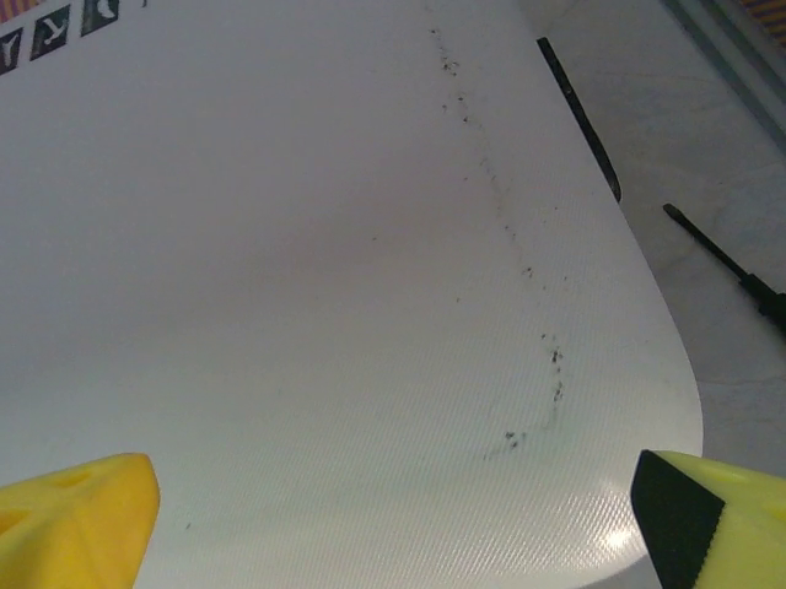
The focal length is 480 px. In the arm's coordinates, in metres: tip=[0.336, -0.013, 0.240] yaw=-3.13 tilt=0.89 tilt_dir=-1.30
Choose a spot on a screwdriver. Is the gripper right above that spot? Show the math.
Screwdriver: pixel (760, 291)
Spot straight below the gripper: (427, 481)
Error right in the image: about 0.151 m
Error up in the image: about 0.102 m
Image right, in the arm's axes = (cos(yaw), sin(yaw)) = (cos(-3.13), sin(-3.13)) = (-1.000, -0.012)
Image up, in the arm's axes = (-sin(yaw), cos(yaw)) = (0.012, -1.000)
Move = error right * image right + error up * image up = 0.151 * (-1.000, -0.012) + 0.102 * (0.012, -1.000) = (-0.150, -0.104) m
Target = tip + move = (0.336, -0.013) + (-0.150, -0.104) = (0.186, -0.117) m
Distance to move = sqrt((-0.150)^2 + (-0.104)^2) = 0.183 m
Lined up (within 0.02 m)? 0.183 >= 0.02, so no
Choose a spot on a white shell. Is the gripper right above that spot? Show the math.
White shell: pixel (319, 284)
Spot straight below the gripper: (427, 481)
Error right in the image: about -0.028 m
Error up in the image: about 0.053 m
Image right, in the arm's axes = (cos(yaw), sin(yaw)) = (cos(-3.13), sin(-3.13)) = (-1.000, -0.012)
Image up, in the arm's axes = (-sin(yaw), cos(yaw)) = (0.012, -1.000)
Move = error right * image right + error up * image up = -0.028 * (-1.000, -0.012) + 0.053 * (0.012, -1.000) = (0.029, -0.053) m
Target = tip + move = (0.336, -0.013) + (0.029, -0.053) = (0.365, -0.066) m
Distance to move = sqrt(0.029^2 + (-0.053)^2) = 0.060 m
Lined up (within 0.02 m)? 0.060 >= 0.02, so no
